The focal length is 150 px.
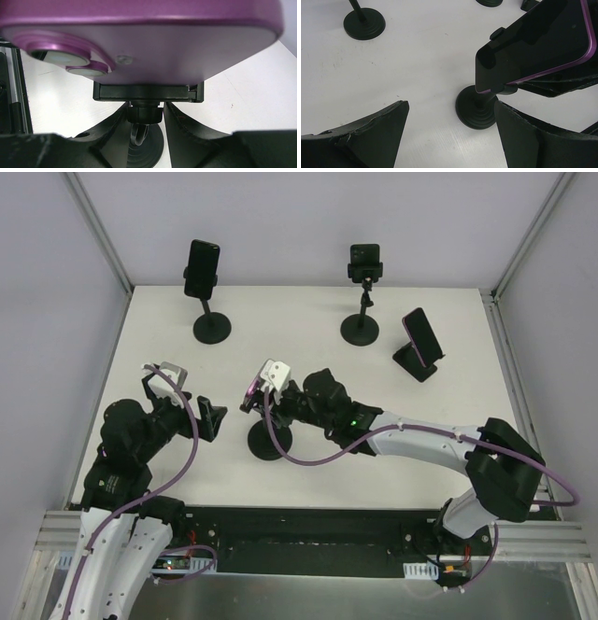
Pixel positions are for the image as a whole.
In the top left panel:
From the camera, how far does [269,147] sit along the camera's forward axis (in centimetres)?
3.7

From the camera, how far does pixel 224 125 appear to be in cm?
33.5

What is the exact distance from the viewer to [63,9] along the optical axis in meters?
0.041

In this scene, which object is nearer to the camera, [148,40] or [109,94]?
[148,40]

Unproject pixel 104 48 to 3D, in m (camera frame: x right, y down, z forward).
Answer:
(-0.015, -0.013, 0.053)

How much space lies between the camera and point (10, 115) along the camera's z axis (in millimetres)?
286

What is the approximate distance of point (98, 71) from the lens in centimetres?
6.4

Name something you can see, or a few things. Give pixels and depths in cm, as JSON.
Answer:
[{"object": "purple-edged phone", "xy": [140, 45], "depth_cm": 5.2}]

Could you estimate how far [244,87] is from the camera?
1.264ft

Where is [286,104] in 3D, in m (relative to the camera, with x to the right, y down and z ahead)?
(0.349, 0.048, 0.379)

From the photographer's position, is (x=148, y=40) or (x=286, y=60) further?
(x=286, y=60)

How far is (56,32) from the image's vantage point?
4.4 cm

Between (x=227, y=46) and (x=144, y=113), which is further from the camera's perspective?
(x=144, y=113)

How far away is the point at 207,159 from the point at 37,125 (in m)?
0.332

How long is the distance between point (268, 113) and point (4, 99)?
575 millimetres

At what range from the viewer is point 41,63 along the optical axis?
0.343 meters

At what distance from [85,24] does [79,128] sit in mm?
298

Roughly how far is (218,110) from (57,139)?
36.5 cm
